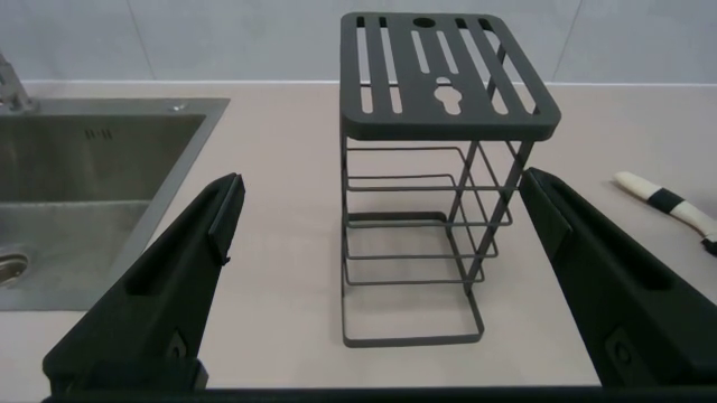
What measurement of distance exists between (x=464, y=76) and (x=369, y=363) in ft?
0.708

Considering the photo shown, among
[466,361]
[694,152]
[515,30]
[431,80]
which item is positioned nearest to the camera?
[431,80]

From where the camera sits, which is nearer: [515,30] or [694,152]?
[694,152]

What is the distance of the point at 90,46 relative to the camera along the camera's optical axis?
629 mm

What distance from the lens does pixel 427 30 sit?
0.757ft

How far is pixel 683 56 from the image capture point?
0.672 m

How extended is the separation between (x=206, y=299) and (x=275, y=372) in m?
0.207

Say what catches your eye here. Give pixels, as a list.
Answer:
- knife rack (449,67)

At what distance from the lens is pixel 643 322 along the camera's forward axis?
0.074m

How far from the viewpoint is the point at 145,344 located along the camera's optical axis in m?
0.069

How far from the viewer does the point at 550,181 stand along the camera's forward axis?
0.376ft

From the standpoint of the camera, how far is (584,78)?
687 millimetres

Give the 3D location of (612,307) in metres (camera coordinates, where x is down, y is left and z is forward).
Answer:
(0.022, -0.059, 0.083)

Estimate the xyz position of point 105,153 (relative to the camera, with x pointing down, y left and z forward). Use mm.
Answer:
(-95, 410, 601)

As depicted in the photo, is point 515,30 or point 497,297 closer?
point 497,297

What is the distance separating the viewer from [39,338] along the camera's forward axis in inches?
11.78

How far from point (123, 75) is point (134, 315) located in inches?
29.28

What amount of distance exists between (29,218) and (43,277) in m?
0.145
